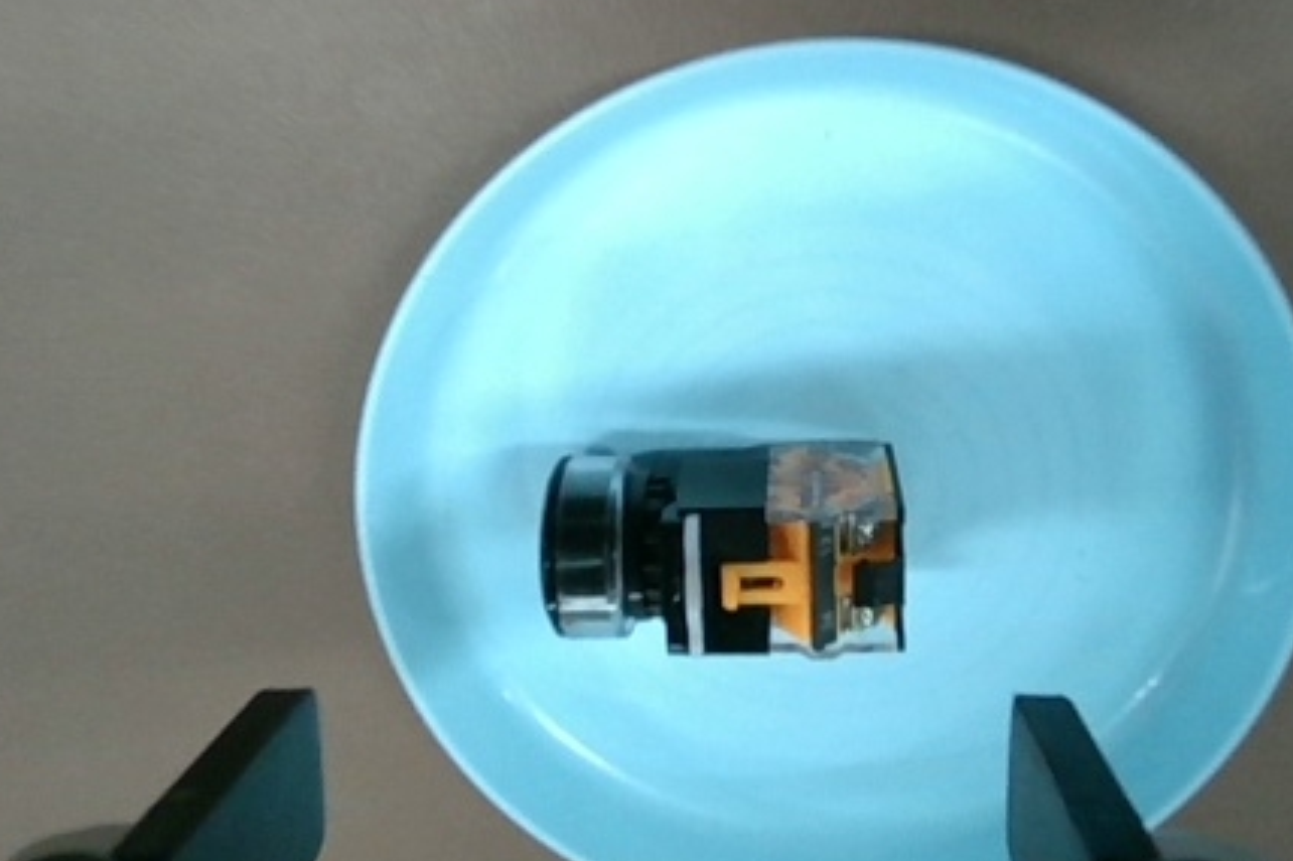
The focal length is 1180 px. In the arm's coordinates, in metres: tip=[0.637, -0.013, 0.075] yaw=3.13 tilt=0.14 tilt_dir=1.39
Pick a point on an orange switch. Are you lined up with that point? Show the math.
Orange switch: at (735, 551)
Where the gripper would land: (685, 608)
Gap right in the picture ≈ 0.009 m
Gap up in the picture ≈ 0.010 m
Picture right, in the arm's axes = (cos(yaw), sin(yaw)) = (cos(3.13), sin(3.13)) = (-1.000, 0.012)
Picture up, in the arm's axes = (-sin(yaw), cos(yaw)) = (-0.012, -1.000)
Move = gap right × picture right + gap up × picture up = 0.009 × (-1.000, 0.012) + 0.010 × (-0.012, -1.000) = (-0.009, -0.010) m
Target = tip + move = (0.637, -0.013) + (-0.009, -0.010) = (0.628, -0.023) m
Length of the move = √((-0.009)² + (-0.010)²) = 0.013 m
Lined up (within 0.02 m)? 0.013 < 0.02, so yes
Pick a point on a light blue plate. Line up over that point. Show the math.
Light blue plate: at (850, 243)
Where the gripper would land: (685, 608)
Gap right in the picture ≈ 0.030 m
Gap up in the picture ≈ 0.060 m
Picture right, in the arm's axes = (cos(yaw), sin(yaw)) = (cos(3.13), sin(3.13)) = (-1.000, 0.012)
Picture up, in the arm's axes = (-sin(yaw), cos(yaw)) = (-0.012, -1.000)
Move = gap right × picture right + gap up × picture up = 0.030 × (-1.000, 0.012) + 0.060 × (-0.012, -1.000) = (-0.031, -0.060) m
Target = tip + move = (0.637, -0.013) + (-0.031, -0.060) = (0.606, -0.073) m
Length of the move = √((-0.031)² + (-0.060)²) = 0.068 m
Lined up to begin with (within 0.02 m)? 0.068 ≥ 0.02, so no
